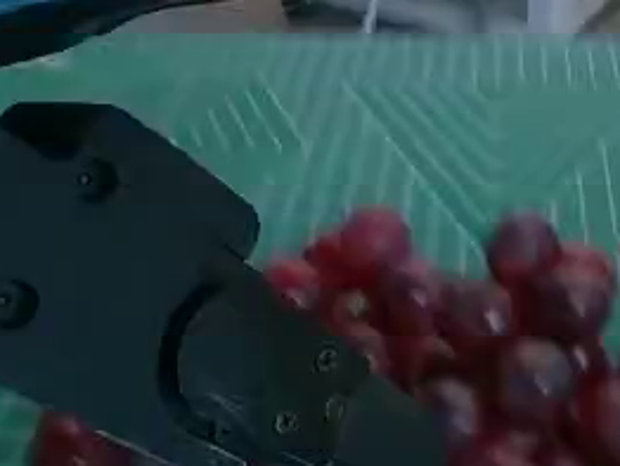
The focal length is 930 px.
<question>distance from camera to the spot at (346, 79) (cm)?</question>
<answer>About 38.4 cm.</answer>
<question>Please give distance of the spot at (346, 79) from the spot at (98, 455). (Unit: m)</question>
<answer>About 0.222 m.</answer>
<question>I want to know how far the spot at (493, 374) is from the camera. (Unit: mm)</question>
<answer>About 187 mm.</answer>
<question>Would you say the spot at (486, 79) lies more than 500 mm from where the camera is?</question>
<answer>No.</answer>
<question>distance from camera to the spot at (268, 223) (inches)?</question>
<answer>About 12.2 in.</answer>
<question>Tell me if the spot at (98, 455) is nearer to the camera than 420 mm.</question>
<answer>Yes.</answer>
